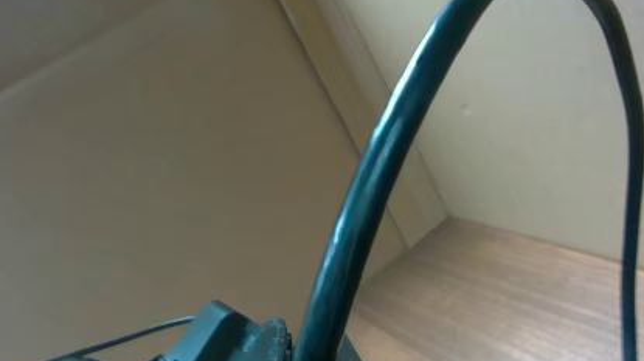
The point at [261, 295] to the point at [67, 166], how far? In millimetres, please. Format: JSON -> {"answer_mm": 379}
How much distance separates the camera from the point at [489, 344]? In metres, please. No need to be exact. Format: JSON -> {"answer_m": 0.68}
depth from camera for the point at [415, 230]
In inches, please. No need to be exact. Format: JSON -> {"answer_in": 39}
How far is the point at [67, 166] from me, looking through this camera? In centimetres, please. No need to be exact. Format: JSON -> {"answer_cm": 74}
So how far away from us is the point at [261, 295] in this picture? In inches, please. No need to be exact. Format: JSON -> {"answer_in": 35}
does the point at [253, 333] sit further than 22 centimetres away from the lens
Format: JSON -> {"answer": true}
